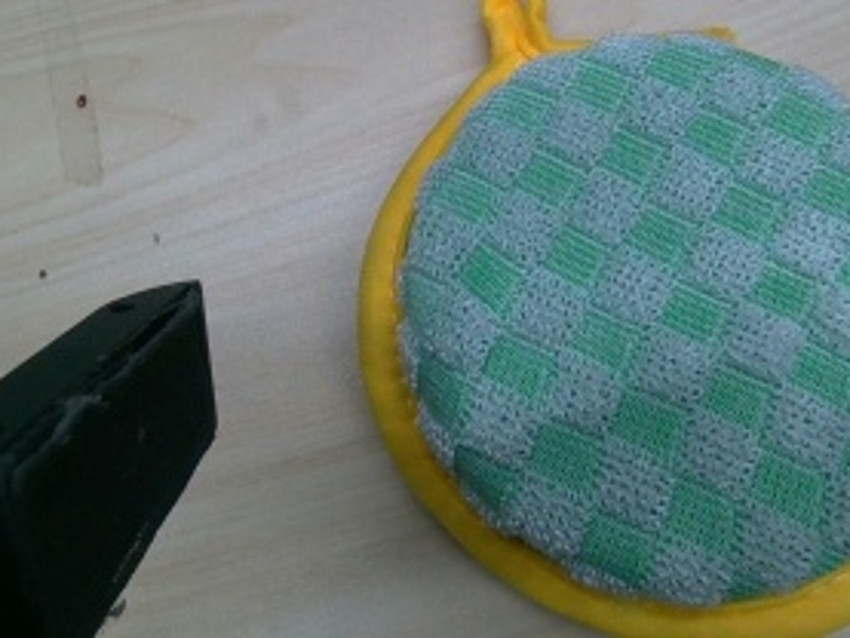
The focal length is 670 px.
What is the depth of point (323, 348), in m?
0.149
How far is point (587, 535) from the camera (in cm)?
12.0
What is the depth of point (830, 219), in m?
0.129
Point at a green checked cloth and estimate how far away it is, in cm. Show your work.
Pixel: (673, 216)
Edge pixels: (608, 587), (735, 50)
Apparent span = √((735 - 608)² + (587 - 50)²) = 552 px
Real span ≈ 11.0 cm
Depth = focal length × real span / apparent span = 670 × 11.0 / 552 = 13.4 cm
